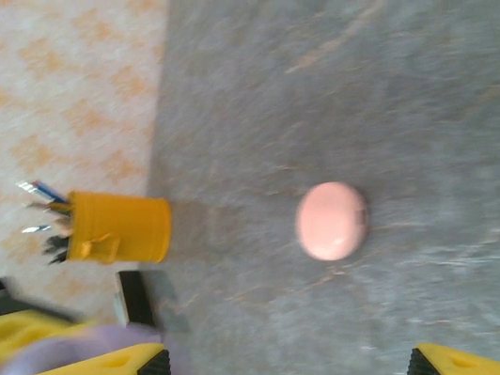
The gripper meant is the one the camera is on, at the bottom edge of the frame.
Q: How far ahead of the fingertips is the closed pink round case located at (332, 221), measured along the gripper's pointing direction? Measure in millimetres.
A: 130
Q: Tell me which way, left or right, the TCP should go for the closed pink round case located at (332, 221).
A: right
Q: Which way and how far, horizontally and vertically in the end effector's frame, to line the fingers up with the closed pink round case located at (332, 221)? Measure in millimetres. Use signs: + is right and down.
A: 26, 23
